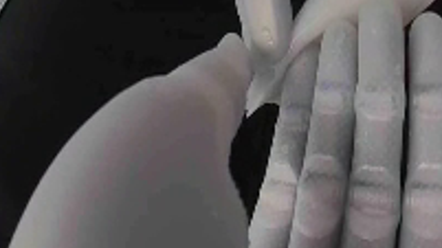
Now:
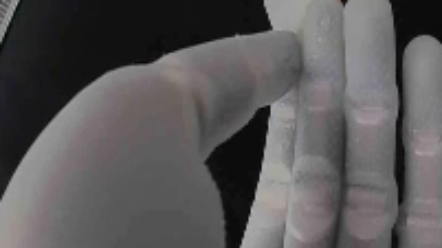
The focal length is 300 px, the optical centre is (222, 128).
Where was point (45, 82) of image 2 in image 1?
[32, 75]
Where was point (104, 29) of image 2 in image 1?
[97, 34]
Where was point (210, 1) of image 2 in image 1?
[204, 28]
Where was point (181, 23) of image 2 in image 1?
[173, 45]
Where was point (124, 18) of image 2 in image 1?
[117, 28]
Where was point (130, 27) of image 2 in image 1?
[123, 38]
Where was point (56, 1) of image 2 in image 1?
out of view
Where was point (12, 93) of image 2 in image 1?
out of view
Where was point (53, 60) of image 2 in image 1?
[43, 54]
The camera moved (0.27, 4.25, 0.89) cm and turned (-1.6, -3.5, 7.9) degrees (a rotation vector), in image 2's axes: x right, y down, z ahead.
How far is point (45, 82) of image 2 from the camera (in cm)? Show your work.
Same point in image 1: (32, 75)
Lens distortion: too large to triangulate
Depth by eye ≈ 92.5 cm
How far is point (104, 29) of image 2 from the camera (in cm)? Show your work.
Same point in image 1: (97, 34)
Lens distortion: too large to triangulate
Depth by eye ≈ 89.3 cm
